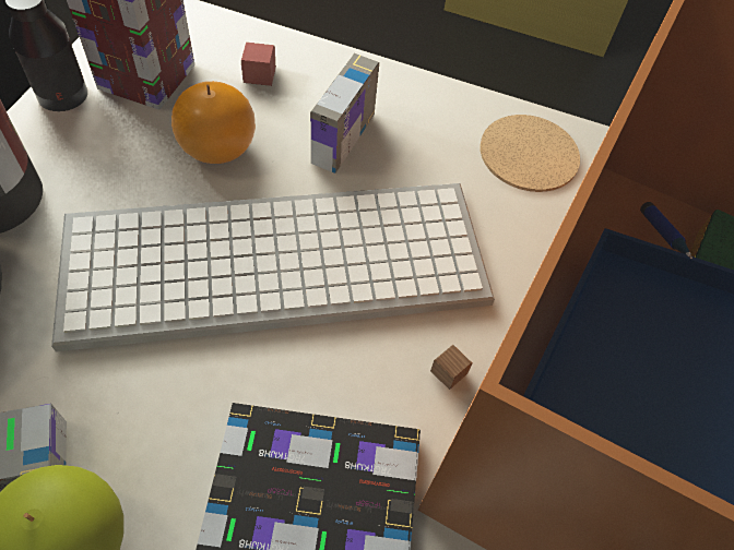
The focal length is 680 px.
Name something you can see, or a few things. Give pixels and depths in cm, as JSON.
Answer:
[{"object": "coaster", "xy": [530, 153], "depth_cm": 68.9}, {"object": "block", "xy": [258, 63], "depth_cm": 69.7}, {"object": "marker", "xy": [664, 228], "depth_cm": 59.3}]

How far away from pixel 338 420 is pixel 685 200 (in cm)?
41.0

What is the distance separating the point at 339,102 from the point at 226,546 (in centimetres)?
37.9

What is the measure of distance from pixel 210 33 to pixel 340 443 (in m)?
0.494

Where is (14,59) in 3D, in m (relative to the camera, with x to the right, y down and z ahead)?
(-0.451, -0.276, 0.884)

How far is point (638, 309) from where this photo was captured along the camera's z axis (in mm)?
553

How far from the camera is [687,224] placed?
65.4cm

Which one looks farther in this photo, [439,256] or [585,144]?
[585,144]

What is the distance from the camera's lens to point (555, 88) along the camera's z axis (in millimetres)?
2157

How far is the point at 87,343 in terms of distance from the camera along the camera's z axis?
0.537m

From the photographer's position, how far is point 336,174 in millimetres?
662

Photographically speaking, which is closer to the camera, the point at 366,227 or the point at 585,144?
the point at 366,227

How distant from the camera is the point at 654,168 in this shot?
65.6 cm

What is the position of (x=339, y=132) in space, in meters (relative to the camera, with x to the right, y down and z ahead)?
(-0.025, -0.129, 0.620)

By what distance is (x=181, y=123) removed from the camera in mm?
610

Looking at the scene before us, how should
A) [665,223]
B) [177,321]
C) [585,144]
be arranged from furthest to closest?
[585,144]
[665,223]
[177,321]

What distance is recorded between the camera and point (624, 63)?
88.46 inches

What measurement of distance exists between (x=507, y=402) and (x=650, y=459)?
214mm
